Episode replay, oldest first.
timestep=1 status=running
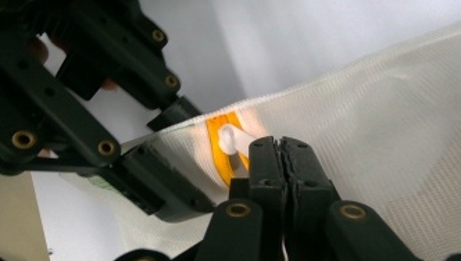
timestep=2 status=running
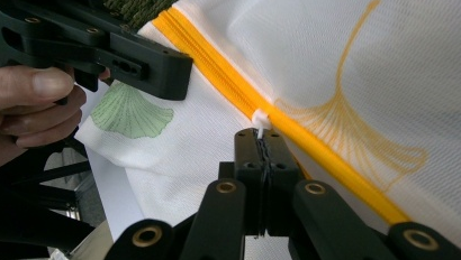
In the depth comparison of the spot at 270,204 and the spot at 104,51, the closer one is the spot at 270,204.
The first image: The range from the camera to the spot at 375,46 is 17.0 centimeters.
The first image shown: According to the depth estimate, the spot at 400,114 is 15.4 centimeters from the camera.
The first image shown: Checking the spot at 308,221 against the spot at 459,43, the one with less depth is the spot at 308,221.
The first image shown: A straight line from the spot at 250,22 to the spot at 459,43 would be 11.8 centimeters long.
